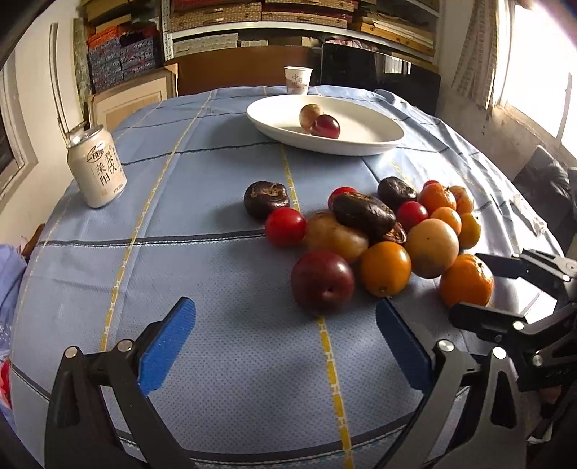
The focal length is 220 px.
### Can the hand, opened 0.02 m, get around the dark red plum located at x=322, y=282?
no

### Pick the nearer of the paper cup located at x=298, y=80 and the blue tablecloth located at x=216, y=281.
It looks like the blue tablecloth is nearer.

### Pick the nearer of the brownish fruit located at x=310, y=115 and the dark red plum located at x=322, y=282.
Closer: the dark red plum

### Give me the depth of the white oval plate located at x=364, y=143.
The white oval plate located at x=364, y=143 sits about 0.229 m away.

